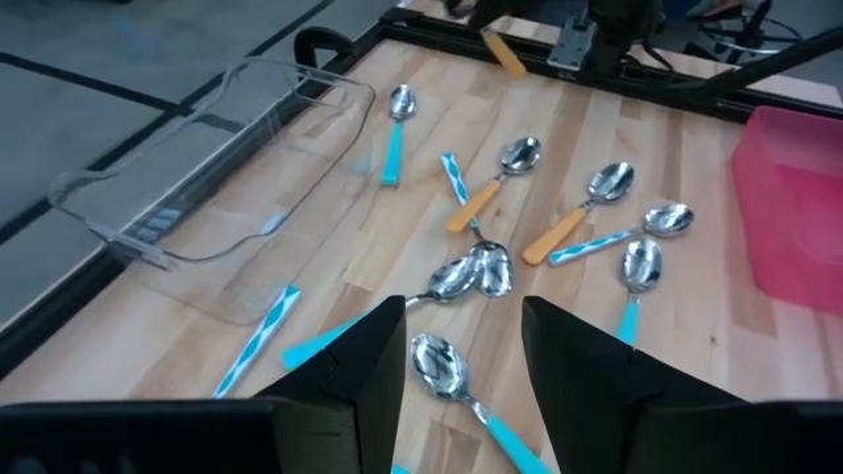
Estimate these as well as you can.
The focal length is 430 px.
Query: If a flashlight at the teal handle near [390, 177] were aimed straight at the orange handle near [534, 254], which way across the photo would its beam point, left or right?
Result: Right.
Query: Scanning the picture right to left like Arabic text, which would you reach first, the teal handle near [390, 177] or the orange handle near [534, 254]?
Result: The orange handle.
